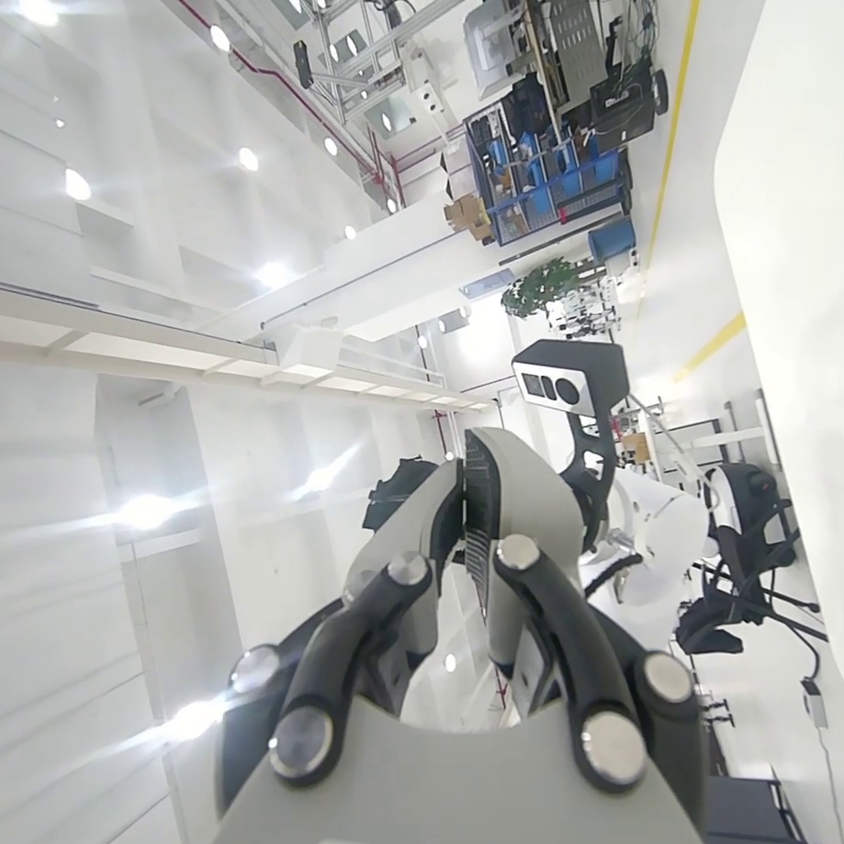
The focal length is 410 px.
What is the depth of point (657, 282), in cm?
434.5
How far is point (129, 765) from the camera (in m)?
3.46
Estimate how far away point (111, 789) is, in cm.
342.2
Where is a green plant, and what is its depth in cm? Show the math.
Location: (550, 281)
Opposite edges: (505, 308), (575, 266)
Span in pixels = √((575 − 505)² + (308 − 266)²) = 82 px
Actual span ≈ 110.2 cm
Distance = focal length × actual span ÷ span in pixels = 410 × 110.2 ÷ 82 = 551.0 cm
